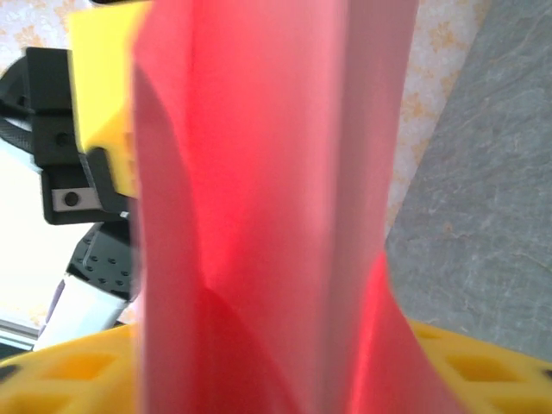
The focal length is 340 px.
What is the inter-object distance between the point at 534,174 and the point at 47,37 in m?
0.760

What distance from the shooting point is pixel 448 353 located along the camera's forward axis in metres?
0.070

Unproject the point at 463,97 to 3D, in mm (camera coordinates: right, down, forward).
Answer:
(308, -179, 560)

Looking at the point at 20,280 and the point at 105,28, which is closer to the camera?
the point at 105,28

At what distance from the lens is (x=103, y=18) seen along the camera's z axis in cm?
7.6

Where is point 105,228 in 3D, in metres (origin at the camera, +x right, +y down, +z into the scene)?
(-0.117, 0.017, 0.226)

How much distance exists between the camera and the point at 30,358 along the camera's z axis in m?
0.067

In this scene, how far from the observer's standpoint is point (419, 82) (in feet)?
2.195

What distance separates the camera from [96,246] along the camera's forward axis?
0.235 metres

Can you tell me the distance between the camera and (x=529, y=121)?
0.397 meters

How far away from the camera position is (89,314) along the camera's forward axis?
298 mm

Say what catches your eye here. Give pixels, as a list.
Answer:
- folded layers [259,215]

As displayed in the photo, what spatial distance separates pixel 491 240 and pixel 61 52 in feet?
1.429

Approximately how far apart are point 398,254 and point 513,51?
353 millimetres

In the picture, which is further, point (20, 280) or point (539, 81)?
point (20, 280)

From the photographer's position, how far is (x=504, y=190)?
1.309 ft

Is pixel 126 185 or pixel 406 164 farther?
pixel 406 164
